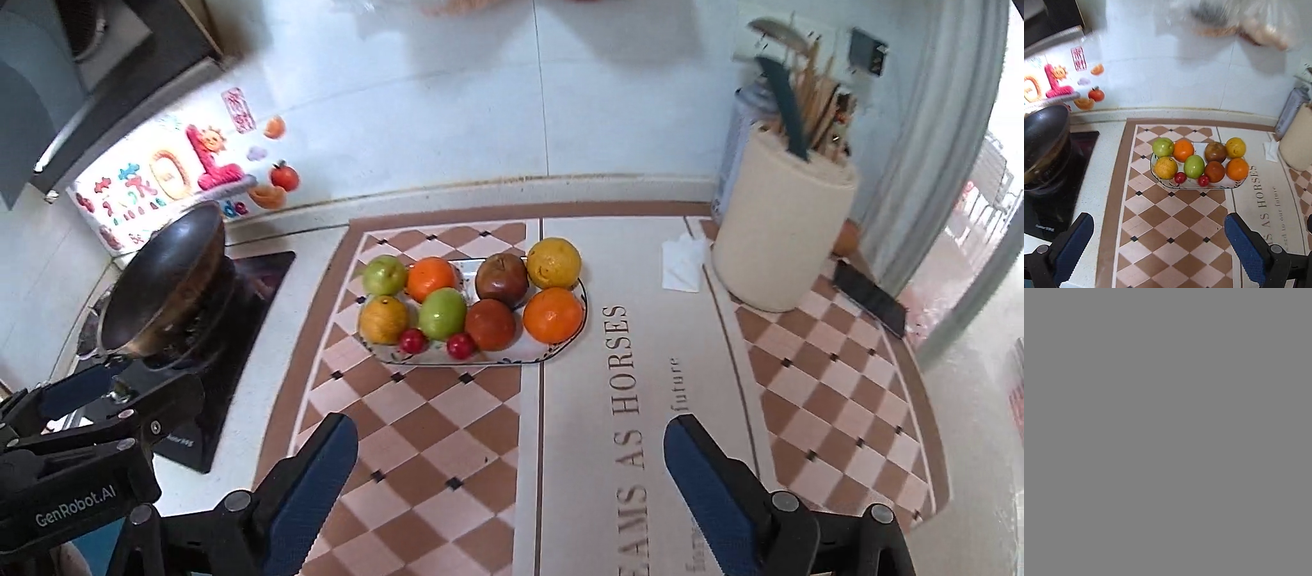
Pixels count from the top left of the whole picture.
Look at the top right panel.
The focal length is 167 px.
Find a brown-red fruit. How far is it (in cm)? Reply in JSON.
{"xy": [1215, 171], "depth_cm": 39.2}
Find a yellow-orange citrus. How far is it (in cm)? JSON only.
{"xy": [1165, 167], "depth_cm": 40.2}
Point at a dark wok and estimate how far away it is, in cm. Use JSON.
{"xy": [1032, 147], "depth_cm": 45.2}
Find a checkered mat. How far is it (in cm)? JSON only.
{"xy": [1173, 239], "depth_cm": 35.3}
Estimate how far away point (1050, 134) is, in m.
0.466
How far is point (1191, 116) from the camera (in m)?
0.585
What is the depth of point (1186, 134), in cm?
55.1
